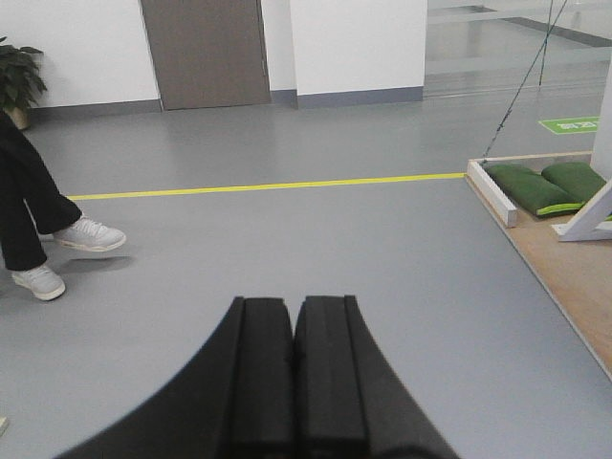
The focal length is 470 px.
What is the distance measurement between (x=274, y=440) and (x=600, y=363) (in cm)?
137.3

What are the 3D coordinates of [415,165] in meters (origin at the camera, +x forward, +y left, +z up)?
(2.395, -0.618, 0.217)

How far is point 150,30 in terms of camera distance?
3.52m

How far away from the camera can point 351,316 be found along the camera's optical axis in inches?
4.68

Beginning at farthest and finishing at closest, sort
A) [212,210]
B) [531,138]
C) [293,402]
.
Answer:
[531,138] → [212,210] → [293,402]

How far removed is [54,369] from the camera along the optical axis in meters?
1.31

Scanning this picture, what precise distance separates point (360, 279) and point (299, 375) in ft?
4.93

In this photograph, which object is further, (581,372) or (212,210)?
(212,210)

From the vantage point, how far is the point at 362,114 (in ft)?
10.74

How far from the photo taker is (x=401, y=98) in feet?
11.42

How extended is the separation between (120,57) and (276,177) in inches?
77.82

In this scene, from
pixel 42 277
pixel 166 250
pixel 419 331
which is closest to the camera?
pixel 419 331

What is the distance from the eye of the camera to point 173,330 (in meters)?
1.42

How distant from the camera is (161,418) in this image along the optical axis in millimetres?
84

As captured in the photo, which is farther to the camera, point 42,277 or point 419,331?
point 42,277

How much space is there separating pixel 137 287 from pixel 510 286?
1220 millimetres

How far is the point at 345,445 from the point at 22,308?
5.805 ft

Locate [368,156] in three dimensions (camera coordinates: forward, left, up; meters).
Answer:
(2.557, -0.407, 0.283)

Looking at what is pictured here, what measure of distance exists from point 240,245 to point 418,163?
1.09 m

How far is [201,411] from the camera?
0.277 feet

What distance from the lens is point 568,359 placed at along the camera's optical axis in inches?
47.29

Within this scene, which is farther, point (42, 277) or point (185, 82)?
point (185, 82)

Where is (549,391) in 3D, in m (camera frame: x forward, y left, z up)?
(1.119, -0.603, -0.432)
